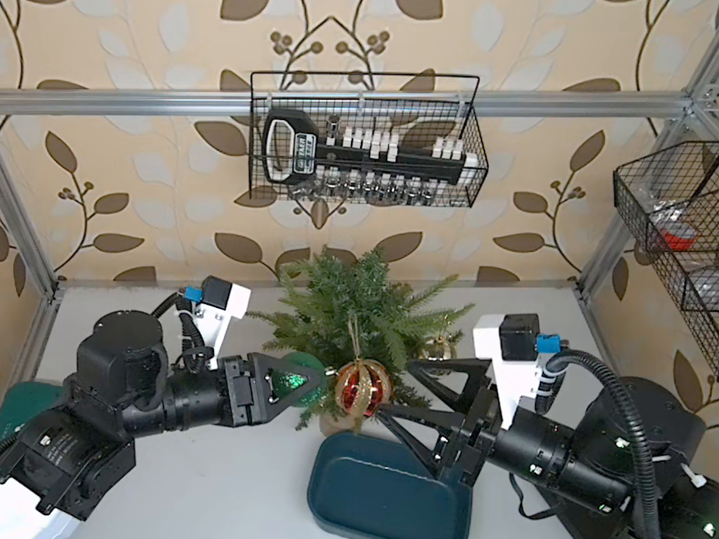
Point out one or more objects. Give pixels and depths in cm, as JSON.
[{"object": "black socket set holder", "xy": [367, 162], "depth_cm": 84.9}, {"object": "red item in basket", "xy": [674, 244], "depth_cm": 83.7}]
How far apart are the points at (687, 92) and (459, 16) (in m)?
0.412
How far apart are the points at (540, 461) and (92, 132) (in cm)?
89.8
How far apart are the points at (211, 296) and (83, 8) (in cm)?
58.7
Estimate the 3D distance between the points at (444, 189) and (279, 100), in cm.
30.2
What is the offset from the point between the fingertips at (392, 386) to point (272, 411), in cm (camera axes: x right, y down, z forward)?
-11.5, 2.1, -2.0
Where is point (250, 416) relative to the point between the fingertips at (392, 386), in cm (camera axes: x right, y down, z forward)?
-13.6, 2.5, -2.1
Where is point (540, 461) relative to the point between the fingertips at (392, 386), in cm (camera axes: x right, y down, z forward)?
10.8, 5.6, -7.5
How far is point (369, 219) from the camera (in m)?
1.143
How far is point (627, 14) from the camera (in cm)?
84.3
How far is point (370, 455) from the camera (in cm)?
96.3
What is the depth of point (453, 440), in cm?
46.5
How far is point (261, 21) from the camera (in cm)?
84.9
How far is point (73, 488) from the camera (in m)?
0.435
